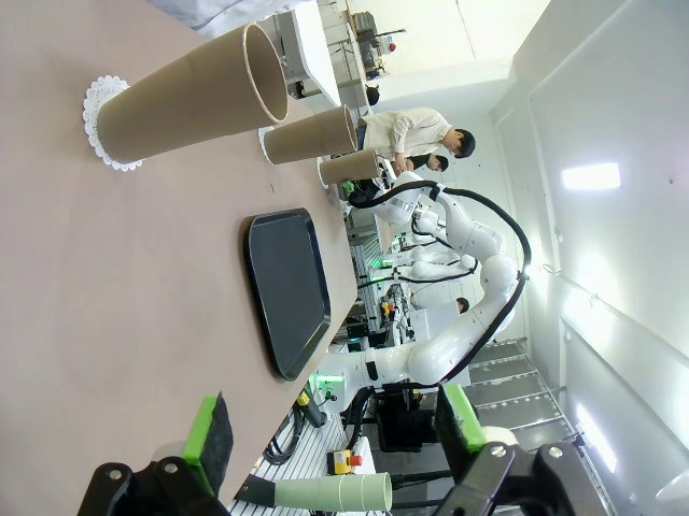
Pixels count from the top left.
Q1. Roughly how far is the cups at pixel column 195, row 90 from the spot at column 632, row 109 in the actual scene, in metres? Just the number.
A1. 2.881

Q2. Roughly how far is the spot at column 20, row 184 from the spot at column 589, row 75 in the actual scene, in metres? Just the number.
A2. 3.354

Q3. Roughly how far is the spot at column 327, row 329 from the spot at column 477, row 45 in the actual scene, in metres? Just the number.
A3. 4.819

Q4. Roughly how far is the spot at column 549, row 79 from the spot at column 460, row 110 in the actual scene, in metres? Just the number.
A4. 1.282

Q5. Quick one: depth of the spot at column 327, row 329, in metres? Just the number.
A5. 0.853

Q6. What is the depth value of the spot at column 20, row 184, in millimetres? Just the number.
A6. 200

